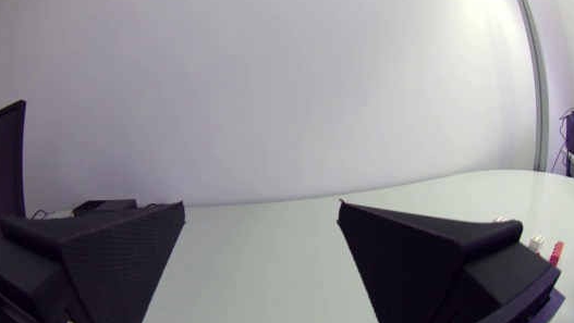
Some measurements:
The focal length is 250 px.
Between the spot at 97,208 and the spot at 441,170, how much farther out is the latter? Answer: approx. 19 centimetres
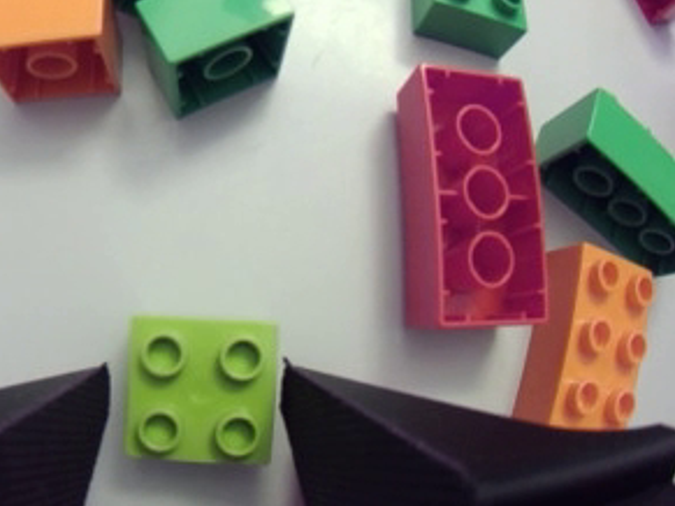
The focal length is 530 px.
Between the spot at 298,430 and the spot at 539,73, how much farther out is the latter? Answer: approx. 4 centimetres
